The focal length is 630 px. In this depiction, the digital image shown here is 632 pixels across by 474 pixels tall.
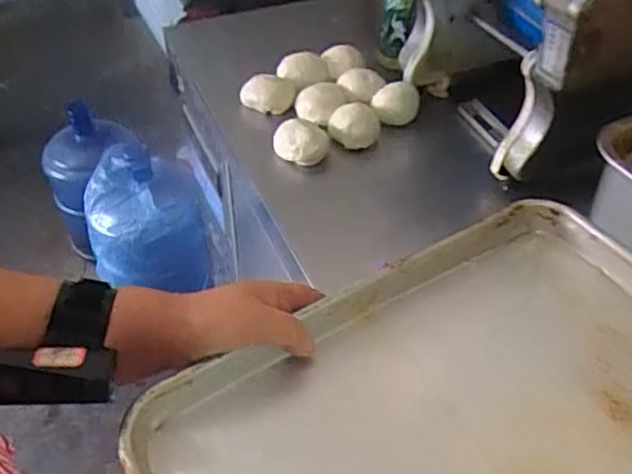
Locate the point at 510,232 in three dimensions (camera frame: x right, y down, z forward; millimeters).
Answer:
(166, -4, 539)

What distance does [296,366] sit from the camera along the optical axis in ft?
1.511

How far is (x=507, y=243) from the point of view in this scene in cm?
54.0

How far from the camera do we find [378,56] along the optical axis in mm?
952

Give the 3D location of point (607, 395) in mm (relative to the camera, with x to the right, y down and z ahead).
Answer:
(204, 111, 440)

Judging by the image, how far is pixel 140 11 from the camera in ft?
6.928

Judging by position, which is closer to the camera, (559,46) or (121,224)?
(559,46)

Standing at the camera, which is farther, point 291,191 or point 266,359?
point 291,191

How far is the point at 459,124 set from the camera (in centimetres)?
86.6

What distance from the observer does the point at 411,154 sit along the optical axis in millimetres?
837

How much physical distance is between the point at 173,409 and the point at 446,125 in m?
0.599

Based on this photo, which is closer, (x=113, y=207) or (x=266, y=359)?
(x=266, y=359)

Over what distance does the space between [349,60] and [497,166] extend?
0.279 metres

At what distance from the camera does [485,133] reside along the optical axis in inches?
34.56

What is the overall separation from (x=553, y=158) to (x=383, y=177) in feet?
0.719

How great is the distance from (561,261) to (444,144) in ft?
1.284

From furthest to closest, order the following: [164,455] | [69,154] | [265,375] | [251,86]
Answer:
[69,154] > [251,86] > [265,375] > [164,455]

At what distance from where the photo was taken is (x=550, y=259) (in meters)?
0.525

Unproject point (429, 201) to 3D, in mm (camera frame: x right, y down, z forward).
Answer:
(158, -50, 878)

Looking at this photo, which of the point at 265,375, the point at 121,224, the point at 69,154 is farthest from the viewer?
the point at 69,154

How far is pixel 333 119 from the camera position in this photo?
2.709ft

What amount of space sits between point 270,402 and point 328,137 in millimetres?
458

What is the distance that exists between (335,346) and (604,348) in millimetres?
200
